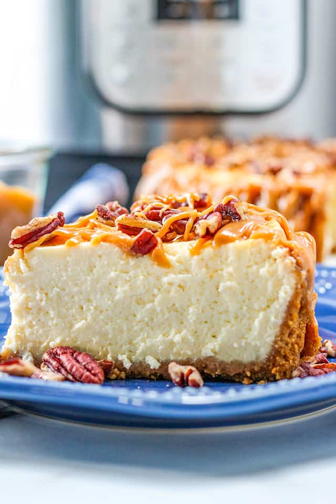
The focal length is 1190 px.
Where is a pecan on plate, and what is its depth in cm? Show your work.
Location: (73, 365)
Edges: (44, 353), (104, 377)
Apparent size = sqrt((104 - 44)^2 + (377 - 353)^2) = 65 px
Actual size: about 2.4 cm
Distance = focal length * actual size / apparent size = 1190 * 2.4 / 65 = 43.9 cm
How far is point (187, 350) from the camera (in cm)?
45.7
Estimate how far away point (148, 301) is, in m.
0.456
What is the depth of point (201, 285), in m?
0.451
